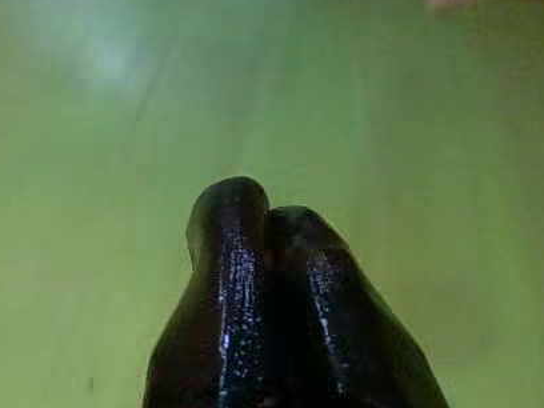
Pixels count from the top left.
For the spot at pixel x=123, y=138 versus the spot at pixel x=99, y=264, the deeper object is the spot at pixel x=123, y=138.
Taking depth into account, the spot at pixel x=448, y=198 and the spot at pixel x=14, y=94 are 23.0 centimetres apart.
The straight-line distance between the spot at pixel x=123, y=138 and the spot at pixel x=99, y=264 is 7.7 centimetres.
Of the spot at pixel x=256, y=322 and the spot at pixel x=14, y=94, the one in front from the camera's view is the spot at pixel x=256, y=322.
